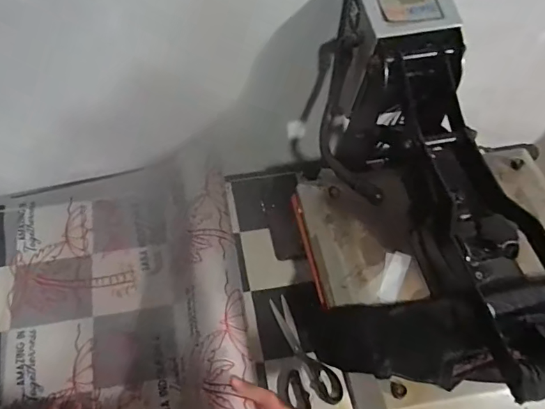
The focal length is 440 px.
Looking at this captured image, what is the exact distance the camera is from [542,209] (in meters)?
0.67

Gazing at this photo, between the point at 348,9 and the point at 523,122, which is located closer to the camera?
the point at 348,9

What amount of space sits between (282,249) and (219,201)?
0.15m

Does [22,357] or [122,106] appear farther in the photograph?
[122,106]

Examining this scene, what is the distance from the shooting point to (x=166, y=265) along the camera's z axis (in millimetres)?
799

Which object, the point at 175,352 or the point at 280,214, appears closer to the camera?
the point at 175,352

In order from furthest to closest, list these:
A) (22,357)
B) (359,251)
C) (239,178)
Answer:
(239,178), (22,357), (359,251)

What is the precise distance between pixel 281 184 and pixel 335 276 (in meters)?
0.35

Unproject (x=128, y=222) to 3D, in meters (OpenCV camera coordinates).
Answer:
(-0.287, 0.038, 0.863)

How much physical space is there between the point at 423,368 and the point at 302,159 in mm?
599

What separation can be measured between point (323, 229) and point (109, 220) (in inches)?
17.91

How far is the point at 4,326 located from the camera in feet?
2.40

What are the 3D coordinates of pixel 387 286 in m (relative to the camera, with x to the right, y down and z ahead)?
(0.152, 0.112, 0.592)

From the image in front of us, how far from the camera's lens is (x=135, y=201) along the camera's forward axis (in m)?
0.89

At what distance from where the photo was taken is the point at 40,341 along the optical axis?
2.345 ft

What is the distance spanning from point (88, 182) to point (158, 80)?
0.27 m

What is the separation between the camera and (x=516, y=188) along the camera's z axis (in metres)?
0.69

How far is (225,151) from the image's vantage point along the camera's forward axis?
3.014ft

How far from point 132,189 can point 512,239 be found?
2.243ft

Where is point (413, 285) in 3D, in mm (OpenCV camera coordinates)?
(185, 109, 586)

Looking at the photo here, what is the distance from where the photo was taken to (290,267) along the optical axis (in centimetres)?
81.5

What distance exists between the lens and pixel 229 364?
620 mm

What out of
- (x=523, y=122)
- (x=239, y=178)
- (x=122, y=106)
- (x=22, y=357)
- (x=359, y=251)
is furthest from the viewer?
(x=523, y=122)
